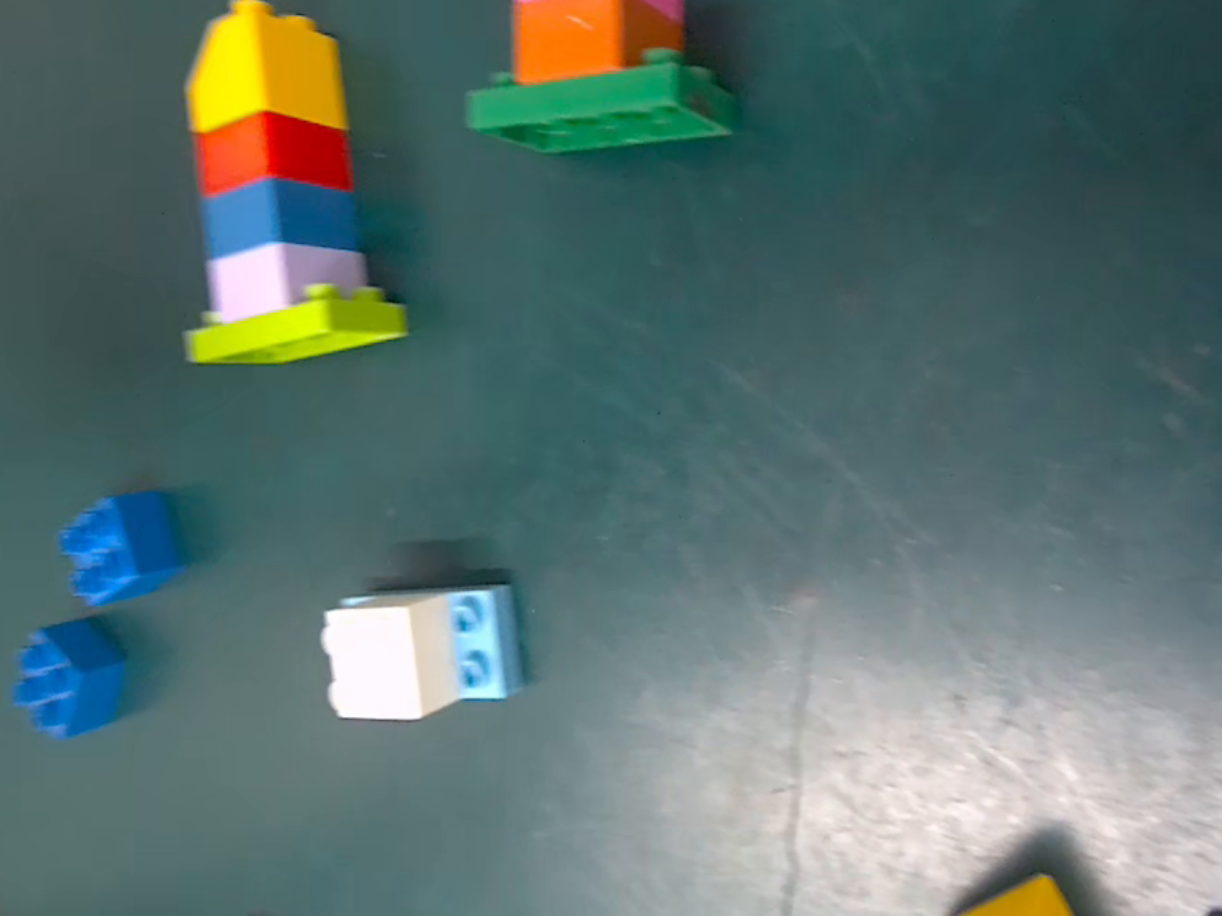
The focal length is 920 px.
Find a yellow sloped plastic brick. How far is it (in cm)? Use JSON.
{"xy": [270, 58], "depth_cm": 28.8}
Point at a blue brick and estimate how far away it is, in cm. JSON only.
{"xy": [124, 549], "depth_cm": 35.1}
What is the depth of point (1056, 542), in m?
0.220
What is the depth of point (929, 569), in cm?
23.4
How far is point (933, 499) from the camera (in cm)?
23.3
